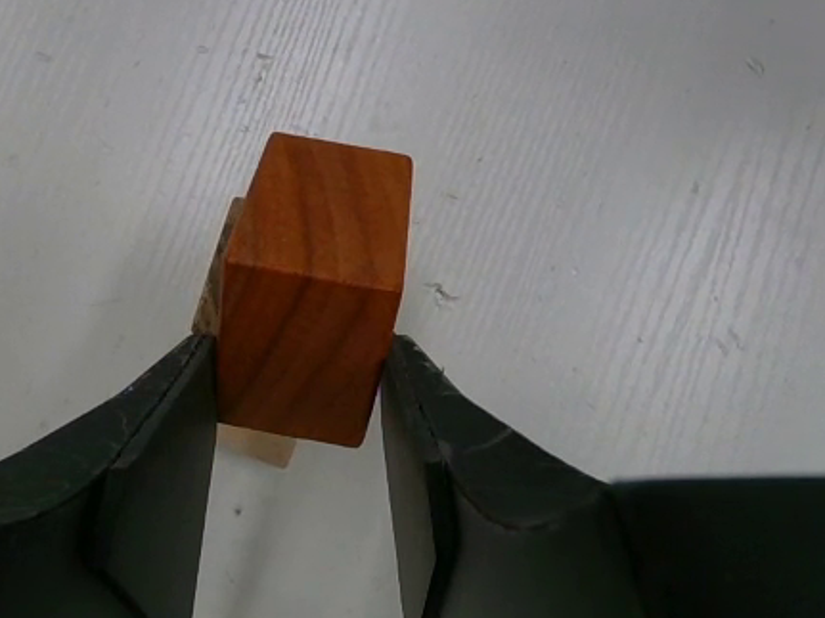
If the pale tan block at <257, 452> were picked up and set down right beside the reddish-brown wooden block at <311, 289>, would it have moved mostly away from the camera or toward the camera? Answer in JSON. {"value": "toward the camera"}
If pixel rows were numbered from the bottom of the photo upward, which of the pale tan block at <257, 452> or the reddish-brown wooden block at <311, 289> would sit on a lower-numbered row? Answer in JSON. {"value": "the pale tan block"}
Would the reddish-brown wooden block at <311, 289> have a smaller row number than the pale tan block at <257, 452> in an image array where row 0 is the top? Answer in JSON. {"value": "yes"}
